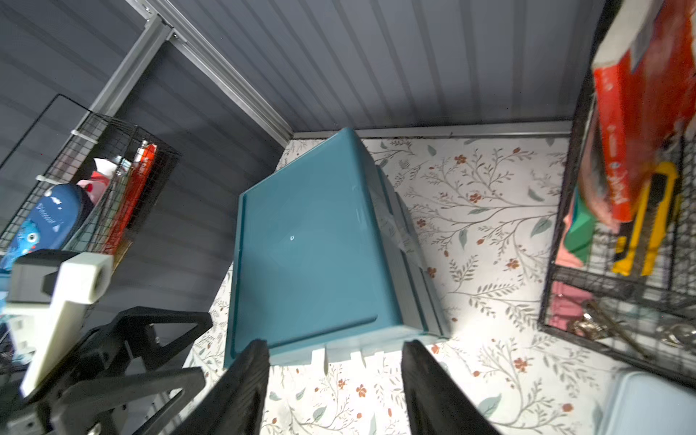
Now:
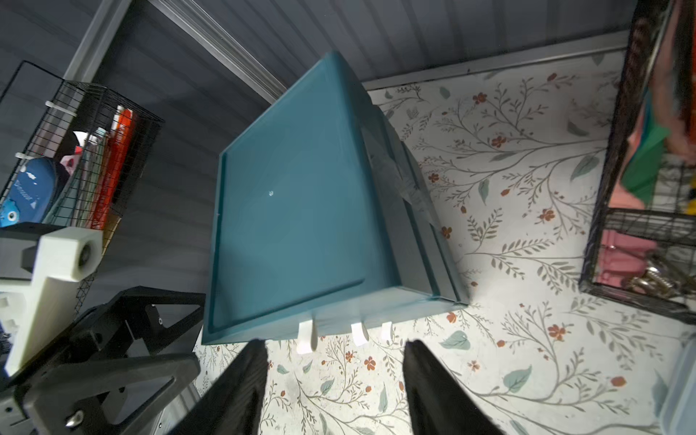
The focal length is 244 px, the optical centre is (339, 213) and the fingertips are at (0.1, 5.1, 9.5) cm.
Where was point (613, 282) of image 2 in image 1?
[561, 324]
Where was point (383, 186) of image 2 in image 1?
[387, 241]
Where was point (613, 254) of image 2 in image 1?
[561, 301]
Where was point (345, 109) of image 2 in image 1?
[358, 178]
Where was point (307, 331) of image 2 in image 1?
[319, 358]
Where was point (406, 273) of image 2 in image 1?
[405, 313]
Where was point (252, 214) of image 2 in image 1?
[274, 255]
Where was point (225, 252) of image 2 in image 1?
[244, 286]
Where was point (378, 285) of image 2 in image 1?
[385, 323]
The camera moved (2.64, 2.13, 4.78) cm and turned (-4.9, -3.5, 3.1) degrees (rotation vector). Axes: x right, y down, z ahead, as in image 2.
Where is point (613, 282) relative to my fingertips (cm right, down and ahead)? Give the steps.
In image 1: (561, 324)
Lens distortion: small
Without the rotation = (561, 324) rotated by (4.9, 3.5, -3.1) degrees = (587, 293)
Shift in x = 587 - 613 = -26 px
Pixels from centre = 587 - 339 = 248 px
Depth = (focal length * move right - pixels from centre * move ahead) / shift = (244 * 2.64 - 248 * 4.78) / (-26) = (644.16 - 1185.44) / (-26) = -541.28 / (-26) = 20.8 cm
Right of the camera ≈ 23.6 cm
Down from the camera ≈ 5.4 cm
Offset = (right, down, depth) - fingertips = (23.6, 5.4, 20.8) - (0.1, 5.1, 9.5) = (23.5, 0.3, 11.3) cm
Between the fingers? no
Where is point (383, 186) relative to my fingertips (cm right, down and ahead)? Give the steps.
In image 1: (387, 241)
Lens distortion: small, but non-square pixels can throw off triangulation
Depth ≈ 17.3 cm
Right of the camera = (x - centre x) * depth / focal length = (383 - 339) * 17.3 / 244 = 3.1 cm
Down from the camera = (y - centre y) * depth / focal length = (186 - 213) * 17.3 / 244 = -1.9 cm
Offset = (right, down, depth) - fingertips = (3.1, -1.9, 17.3) - (0.1, 5.1, 9.5) = (3.0, -7.0, 7.8) cm
Between the fingers? no
